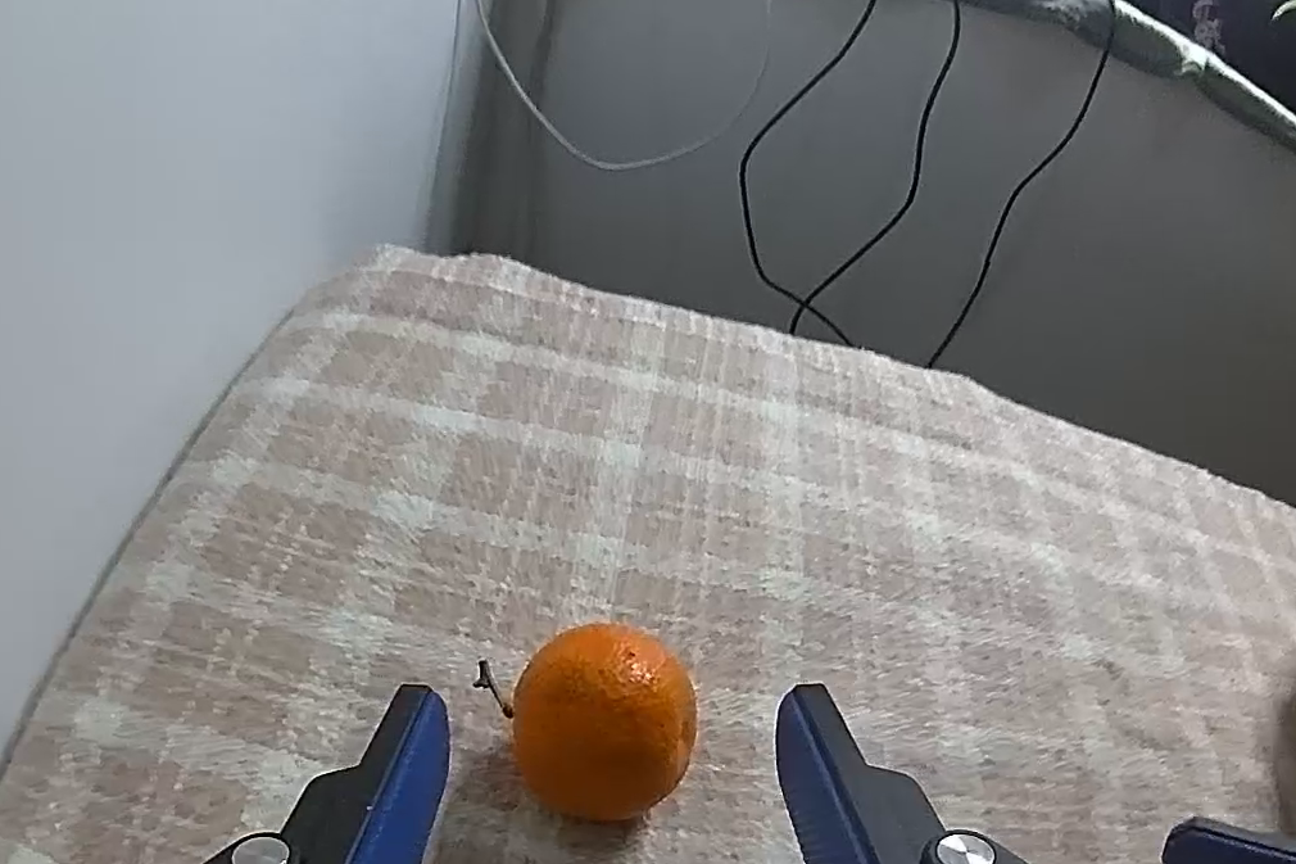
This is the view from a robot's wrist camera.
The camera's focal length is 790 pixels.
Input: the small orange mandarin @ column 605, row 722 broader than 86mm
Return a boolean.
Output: False
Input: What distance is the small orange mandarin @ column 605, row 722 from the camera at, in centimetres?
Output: ~13.2cm
